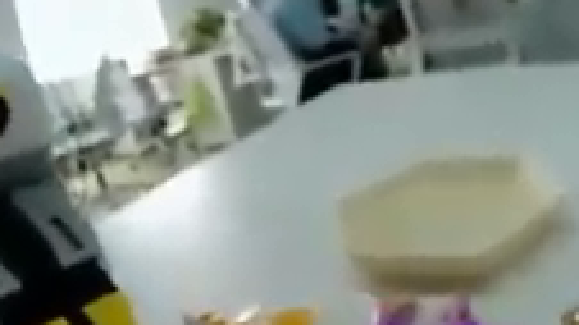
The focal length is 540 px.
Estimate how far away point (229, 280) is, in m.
0.502
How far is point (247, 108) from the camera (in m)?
4.101
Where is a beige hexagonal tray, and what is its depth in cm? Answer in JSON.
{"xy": [441, 223], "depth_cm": 51.0}
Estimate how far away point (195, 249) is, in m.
0.590
